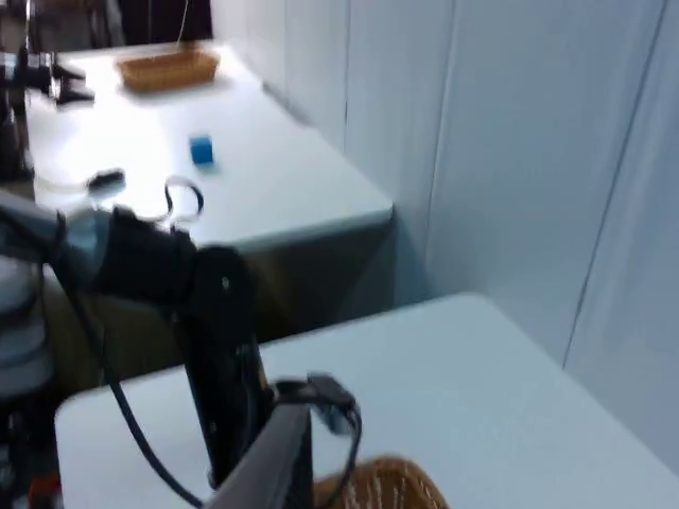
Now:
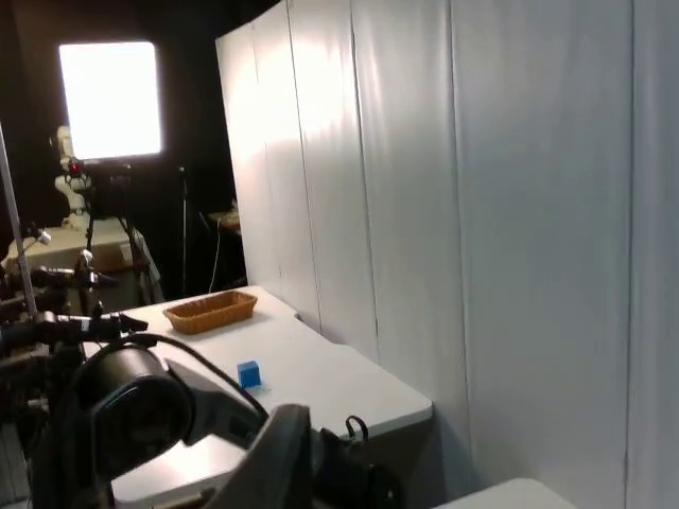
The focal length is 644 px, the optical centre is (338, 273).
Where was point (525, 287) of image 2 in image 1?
[518, 90]
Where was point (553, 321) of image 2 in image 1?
[541, 135]
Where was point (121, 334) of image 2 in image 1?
[52, 86]
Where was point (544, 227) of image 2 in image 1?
[558, 16]
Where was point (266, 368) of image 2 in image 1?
[221, 144]
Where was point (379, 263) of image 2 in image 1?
[357, 36]
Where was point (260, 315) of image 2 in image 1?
[222, 79]
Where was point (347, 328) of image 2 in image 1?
[315, 108]
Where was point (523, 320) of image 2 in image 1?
[507, 129]
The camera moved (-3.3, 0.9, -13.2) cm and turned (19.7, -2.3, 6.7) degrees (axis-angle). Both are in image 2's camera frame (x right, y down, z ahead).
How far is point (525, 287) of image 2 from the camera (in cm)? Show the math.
In image 1: (518, 90)
Lens distortion: small
With the camera's turn undone = (518, 90) rotated by (-19.7, 2.3, -6.7) degrees = (529, 294)
Disparity in y = 294 - 287 = 7 px, too small to triangulate
Depth by eye: about 104.8 cm
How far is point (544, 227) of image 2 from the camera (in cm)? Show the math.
In image 1: (558, 16)
Lens distortion: small
With the camera's turn undone = (558, 16) rotated by (-19.7, 2.3, -6.7) degrees = (552, 224)
Disparity in x = 552 - 544 = 8 px, too small to triangulate
Depth by eye: about 97.7 cm
